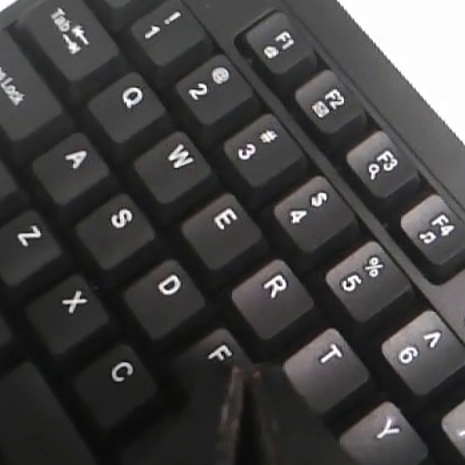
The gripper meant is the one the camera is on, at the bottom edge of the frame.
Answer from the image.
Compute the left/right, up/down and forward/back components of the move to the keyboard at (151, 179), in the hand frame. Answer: left by 2.0 cm, up by 3.9 cm, forward by 4.7 cm
